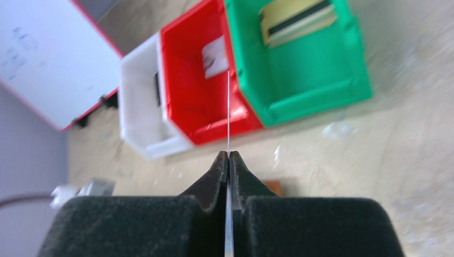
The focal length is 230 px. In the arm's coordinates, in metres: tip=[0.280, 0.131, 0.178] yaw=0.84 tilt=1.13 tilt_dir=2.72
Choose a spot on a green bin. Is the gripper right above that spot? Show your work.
Green bin: at (303, 77)
Spot straight below the gripper: (303, 161)
Offset right in the picture: about 0.007 m
Offset up in the picture: about 0.104 m
Picture right, in the arm's axes = (cos(yaw), sin(yaw)) = (cos(0.84), sin(0.84)) = (0.667, 0.745)
Picture up, in the arm's axes = (-sin(yaw), cos(yaw)) = (-0.745, 0.667)
Move = offset right * picture right + offset up * picture up = 0.007 * (0.667, 0.745) + 0.104 * (-0.745, 0.667) = (-0.073, 0.075) m
Target = tip + move = (0.280, 0.131) + (-0.073, 0.075) = (0.207, 0.206) m
Distance to move = sqrt((-0.073)^2 + 0.075^2) = 0.105 m
Lined up (within 0.02 m)? 0.105 >= 0.02, so no
